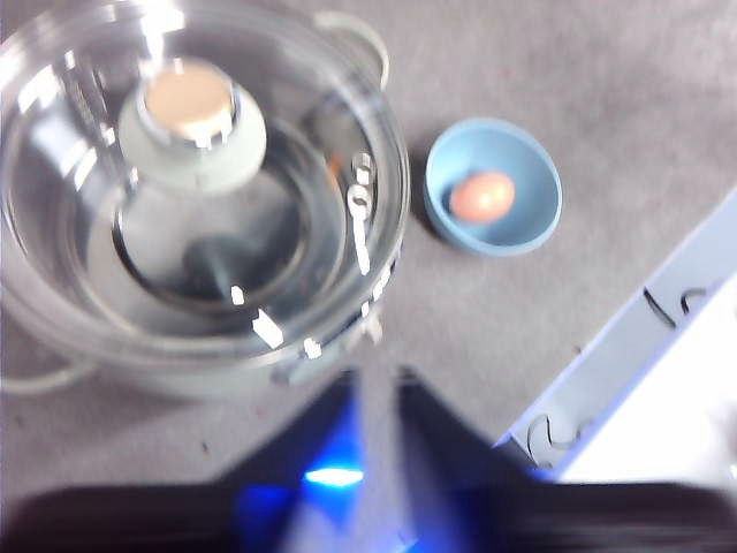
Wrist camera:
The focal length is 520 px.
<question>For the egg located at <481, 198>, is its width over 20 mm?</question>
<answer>Yes.</answer>
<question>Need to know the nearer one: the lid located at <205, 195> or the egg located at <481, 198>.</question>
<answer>The lid.</answer>
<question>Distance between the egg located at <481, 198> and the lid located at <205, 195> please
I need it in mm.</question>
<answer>About 242 mm.</answer>
